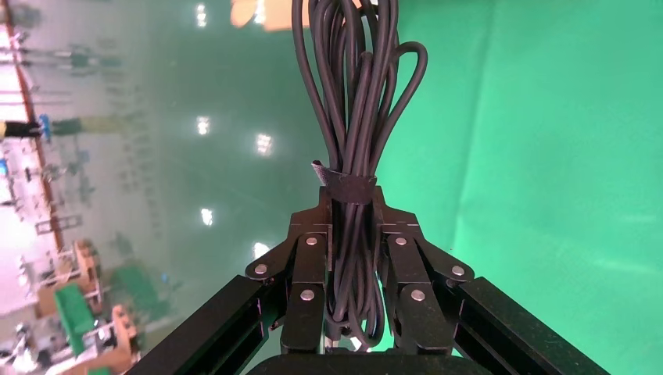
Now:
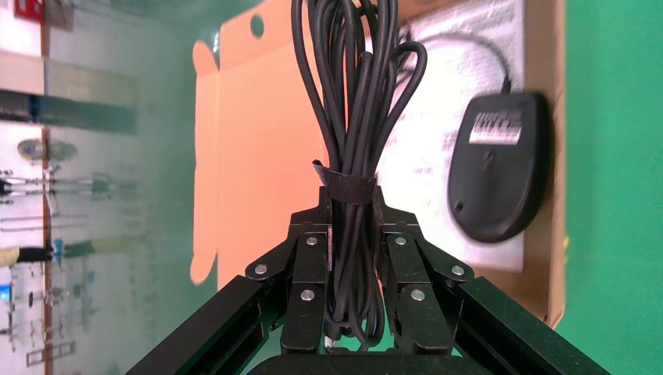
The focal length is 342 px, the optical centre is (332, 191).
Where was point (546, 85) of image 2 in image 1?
out of view
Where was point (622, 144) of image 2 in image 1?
out of view
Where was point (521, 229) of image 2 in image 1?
out of view
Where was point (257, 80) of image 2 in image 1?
out of view
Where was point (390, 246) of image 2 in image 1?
on the gripper
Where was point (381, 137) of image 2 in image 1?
on the gripper
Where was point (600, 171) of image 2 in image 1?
out of view
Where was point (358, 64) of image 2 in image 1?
moved
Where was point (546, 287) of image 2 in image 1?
out of view
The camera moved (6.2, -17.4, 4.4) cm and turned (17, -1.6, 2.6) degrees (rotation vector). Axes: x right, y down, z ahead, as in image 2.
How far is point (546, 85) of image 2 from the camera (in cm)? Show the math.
In image 1: out of view, so can't triangulate
Estimated depth ≈ 22.6 cm
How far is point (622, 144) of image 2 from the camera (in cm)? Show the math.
In image 1: out of view, so can't triangulate
Estimated depth ≈ 20.1 cm
